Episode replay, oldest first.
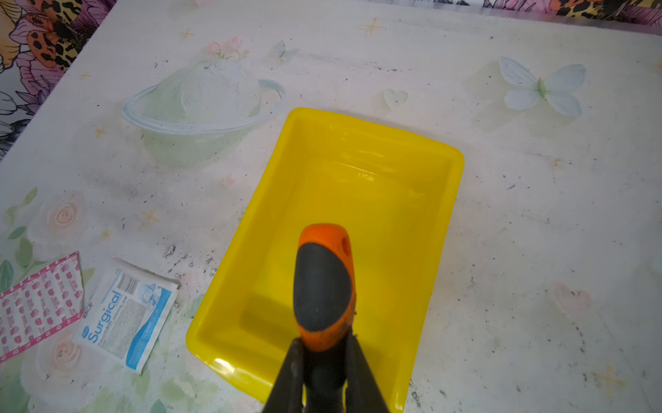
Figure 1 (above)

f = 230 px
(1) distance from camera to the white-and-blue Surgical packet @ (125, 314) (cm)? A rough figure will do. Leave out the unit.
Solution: 27
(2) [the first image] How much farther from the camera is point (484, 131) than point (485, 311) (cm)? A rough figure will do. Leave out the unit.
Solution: 5
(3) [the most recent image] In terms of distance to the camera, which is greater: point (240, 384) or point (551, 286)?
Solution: point (551, 286)
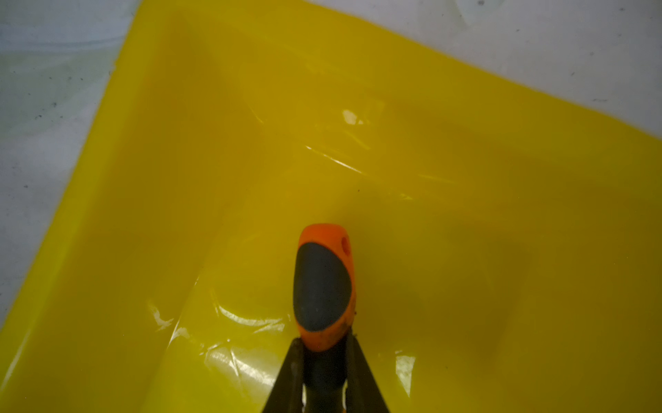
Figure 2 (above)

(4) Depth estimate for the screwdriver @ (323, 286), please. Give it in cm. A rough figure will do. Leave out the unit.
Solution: 8
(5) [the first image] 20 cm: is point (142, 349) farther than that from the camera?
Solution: Yep.
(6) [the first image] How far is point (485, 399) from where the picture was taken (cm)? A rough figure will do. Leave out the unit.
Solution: 22
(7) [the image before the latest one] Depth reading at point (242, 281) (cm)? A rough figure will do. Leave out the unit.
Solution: 24
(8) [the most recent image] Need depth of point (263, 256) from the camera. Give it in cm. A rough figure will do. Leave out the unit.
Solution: 13
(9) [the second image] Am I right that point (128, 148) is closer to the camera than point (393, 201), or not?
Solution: Yep.
